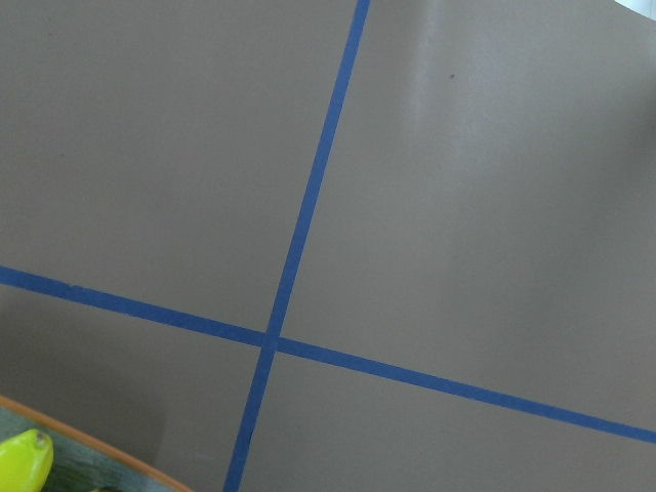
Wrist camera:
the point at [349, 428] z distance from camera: 13.6 inches
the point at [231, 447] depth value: 12.6 inches
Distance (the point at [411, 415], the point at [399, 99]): 9.8 inches
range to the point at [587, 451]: 16.0 inches
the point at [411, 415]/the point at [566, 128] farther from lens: the point at [566, 128]
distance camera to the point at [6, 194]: 11.7 inches
